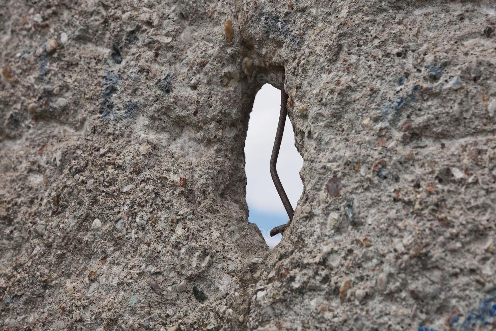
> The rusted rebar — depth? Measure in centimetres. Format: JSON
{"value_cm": 85.8}
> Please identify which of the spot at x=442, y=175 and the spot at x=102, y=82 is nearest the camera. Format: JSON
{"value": "spot at x=442, y=175"}
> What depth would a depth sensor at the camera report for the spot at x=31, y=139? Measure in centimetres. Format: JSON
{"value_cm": 98.8}
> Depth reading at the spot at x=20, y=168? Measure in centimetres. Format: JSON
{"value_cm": 98.0}
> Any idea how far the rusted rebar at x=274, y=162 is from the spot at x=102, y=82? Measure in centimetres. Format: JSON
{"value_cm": 29.5}
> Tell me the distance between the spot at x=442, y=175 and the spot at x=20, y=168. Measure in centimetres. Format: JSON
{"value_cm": 64.7}
